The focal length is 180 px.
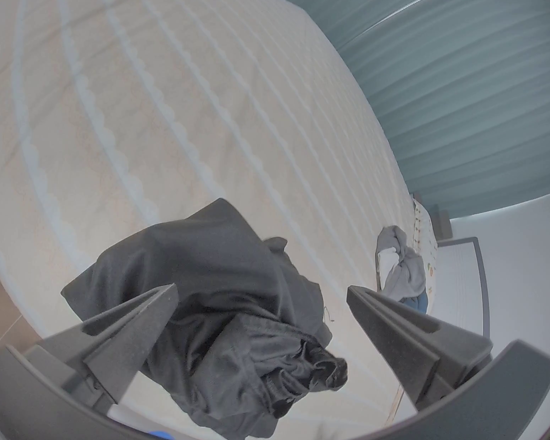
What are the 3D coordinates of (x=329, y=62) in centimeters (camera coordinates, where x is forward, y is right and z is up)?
(61.8, 24.9, 67.0)

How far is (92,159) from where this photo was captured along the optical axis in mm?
119

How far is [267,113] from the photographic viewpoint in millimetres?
287

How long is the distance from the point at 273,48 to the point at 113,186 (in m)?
0.48

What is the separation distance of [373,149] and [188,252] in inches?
31.65

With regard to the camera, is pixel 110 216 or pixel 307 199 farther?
pixel 307 199

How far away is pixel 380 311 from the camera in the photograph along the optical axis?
7.0 centimetres

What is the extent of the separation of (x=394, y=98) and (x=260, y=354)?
1.62 metres

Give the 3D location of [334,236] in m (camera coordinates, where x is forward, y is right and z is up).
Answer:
(0.357, 0.116, -0.033)

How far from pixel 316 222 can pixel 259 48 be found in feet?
1.31

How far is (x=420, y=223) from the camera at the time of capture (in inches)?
40.81

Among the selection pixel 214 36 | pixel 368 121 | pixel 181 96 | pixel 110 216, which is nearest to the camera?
pixel 110 216

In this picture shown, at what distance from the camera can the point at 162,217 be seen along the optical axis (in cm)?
16.2

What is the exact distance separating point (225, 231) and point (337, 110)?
549 mm

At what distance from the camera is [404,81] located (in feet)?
3.06

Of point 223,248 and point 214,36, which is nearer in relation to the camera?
point 223,248

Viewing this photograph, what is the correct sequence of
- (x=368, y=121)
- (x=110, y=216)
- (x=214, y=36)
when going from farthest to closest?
(x=368, y=121) > (x=214, y=36) > (x=110, y=216)

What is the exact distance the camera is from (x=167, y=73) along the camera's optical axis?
0.17m

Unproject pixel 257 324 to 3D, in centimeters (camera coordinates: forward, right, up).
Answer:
(17.8, -1.7, -10.8)

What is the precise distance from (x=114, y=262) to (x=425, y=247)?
1260 millimetres

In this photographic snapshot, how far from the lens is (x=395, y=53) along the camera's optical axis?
0.83 meters

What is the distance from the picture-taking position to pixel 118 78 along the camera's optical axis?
13.1 centimetres

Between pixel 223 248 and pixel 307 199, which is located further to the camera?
pixel 307 199
